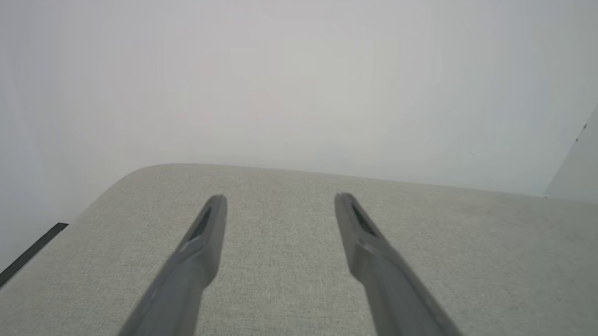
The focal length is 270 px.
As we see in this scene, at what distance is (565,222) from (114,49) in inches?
32.98

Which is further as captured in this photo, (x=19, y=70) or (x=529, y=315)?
(x=19, y=70)

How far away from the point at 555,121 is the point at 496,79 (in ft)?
0.689

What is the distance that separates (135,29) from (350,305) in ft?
1.970

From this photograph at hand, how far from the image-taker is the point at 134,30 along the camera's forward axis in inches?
19.74

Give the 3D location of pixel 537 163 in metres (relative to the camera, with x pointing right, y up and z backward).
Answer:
(0.614, 0.011, -0.714)

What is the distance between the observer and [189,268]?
2.70 inches

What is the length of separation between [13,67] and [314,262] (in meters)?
0.733

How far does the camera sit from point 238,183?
0.439 meters

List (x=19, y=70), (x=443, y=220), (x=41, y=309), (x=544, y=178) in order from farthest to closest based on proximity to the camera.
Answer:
(x=544, y=178) > (x=19, y=70) > (x=443, y=220) > (x=41, y=309)

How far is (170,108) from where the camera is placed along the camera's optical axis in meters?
0.580

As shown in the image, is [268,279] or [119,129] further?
[119,129]

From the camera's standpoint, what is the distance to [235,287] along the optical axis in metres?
0.257

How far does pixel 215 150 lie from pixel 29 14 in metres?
0.456

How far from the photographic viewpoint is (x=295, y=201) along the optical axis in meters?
0.397

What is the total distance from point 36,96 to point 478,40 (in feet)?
3.143

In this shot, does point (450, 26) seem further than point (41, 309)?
Yes

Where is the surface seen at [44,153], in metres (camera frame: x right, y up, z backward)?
(-0.615, 0.033, -0.595)

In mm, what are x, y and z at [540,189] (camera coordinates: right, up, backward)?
(650, -59, -749)

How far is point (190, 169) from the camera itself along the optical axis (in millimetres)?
478

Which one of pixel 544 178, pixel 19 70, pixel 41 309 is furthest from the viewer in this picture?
pixel 544 178

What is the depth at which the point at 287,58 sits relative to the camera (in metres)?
0.552

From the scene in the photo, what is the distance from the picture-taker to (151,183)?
430 millimetres
